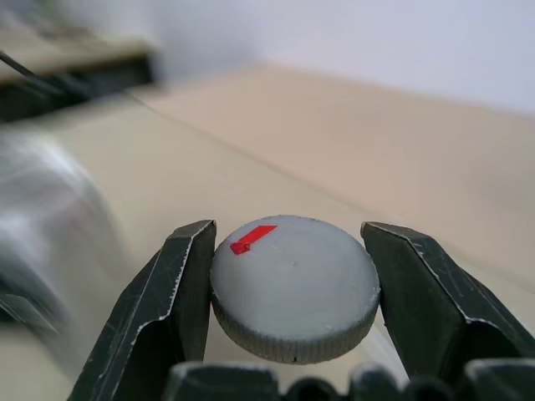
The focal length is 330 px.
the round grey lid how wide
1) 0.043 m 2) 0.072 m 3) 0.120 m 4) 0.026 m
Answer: 1)
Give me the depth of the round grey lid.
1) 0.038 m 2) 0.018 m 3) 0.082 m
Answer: 3)
